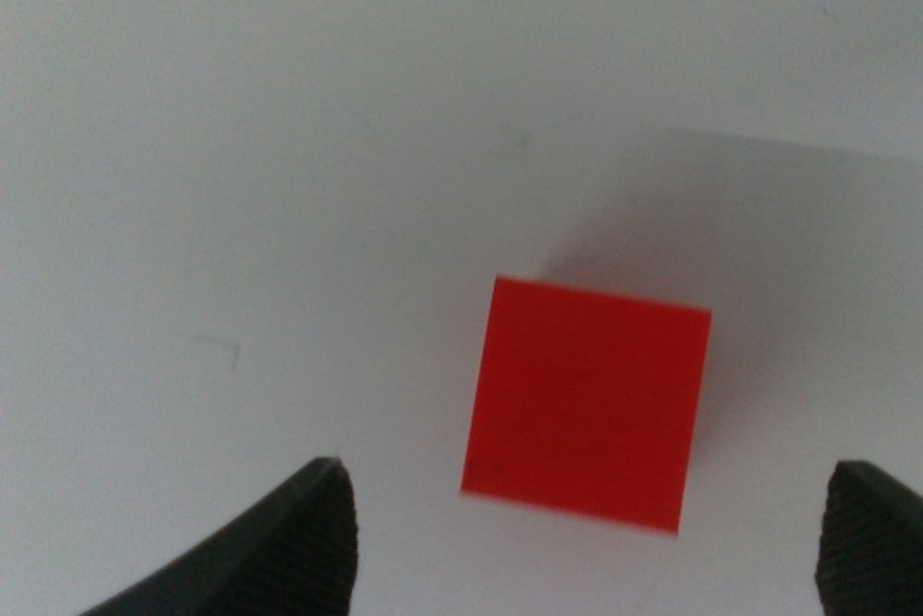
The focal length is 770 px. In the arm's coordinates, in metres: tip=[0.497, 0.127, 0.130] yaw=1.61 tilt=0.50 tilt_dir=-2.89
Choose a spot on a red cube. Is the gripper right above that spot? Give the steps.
Red cube: pixel (587, 406)
Going straight down, the gripper lands at: (599, 491)
Offset right in the picture: about -0.002 m
Offset up in the picture: about 0.018 m
Picture right, in the arm's axes = (cos(yaw), sin(yaw)) = (cos(1.61), sin(1.61)) = (-0.039, 0.999)
Picture up, in the arm's axes = (-sin(yaw), cos(yaw)) = (-0.999, -0.039)
Move = offset right * picture right + offset up * picture up = -0.002 * (-0.039, 0.999) + 0.018 * (-0.999, -0.039) = (-0.018, -0.003) m
Goal = tip + move = (0.497, 0.127) + (-0.018, -0.003) = (0.479, 0.124) m
Distance to move = sqrt((-0.018)^2 + (-0.003)^2) = 0.018 m
Lined up (within 0.02 m)? 0.018 < 0.02, so yes
